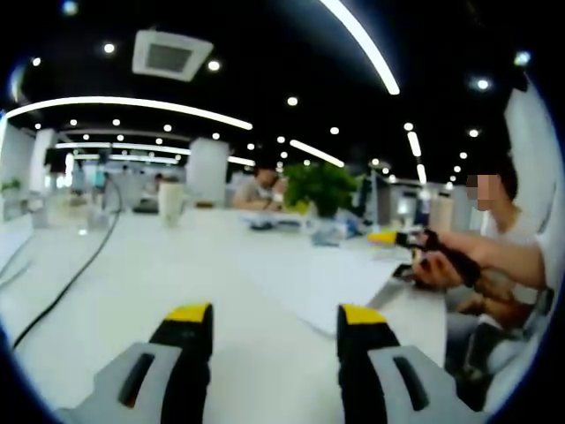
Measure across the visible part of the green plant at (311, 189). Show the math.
Real size ≈ 26.4 cm
Edge pixels: (287, 189), (356, 189)
Size in the image = 356 - 287 = 69 px
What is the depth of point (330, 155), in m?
5.34
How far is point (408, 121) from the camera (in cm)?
284.5
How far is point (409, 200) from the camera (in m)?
5.18
